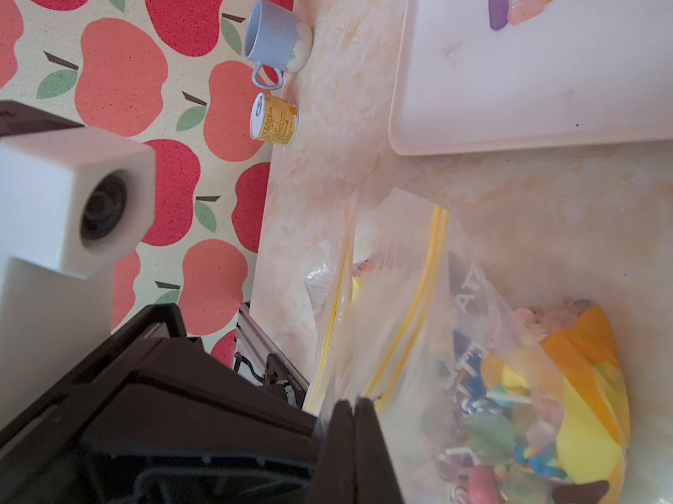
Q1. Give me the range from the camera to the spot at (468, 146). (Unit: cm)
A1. 28.2 cm.

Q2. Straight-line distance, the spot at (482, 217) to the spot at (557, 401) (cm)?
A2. 15.0 cm.

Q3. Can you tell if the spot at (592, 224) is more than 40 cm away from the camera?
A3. Nope.

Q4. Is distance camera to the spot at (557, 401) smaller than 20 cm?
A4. Yep.

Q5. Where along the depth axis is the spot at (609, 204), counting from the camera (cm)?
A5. 19.8 cm.

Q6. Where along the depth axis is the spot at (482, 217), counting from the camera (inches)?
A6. 10.7 in.

